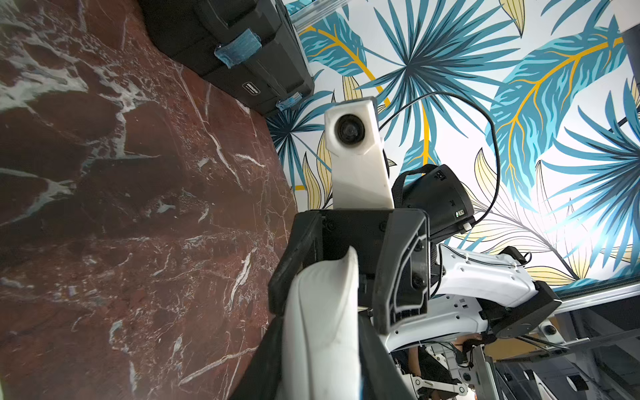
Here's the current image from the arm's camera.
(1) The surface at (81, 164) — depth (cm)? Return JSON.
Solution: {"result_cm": 20.3}
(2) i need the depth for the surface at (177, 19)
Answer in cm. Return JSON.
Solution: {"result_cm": 32.1}
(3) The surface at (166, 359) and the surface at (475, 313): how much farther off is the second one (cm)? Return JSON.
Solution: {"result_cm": 17.2}
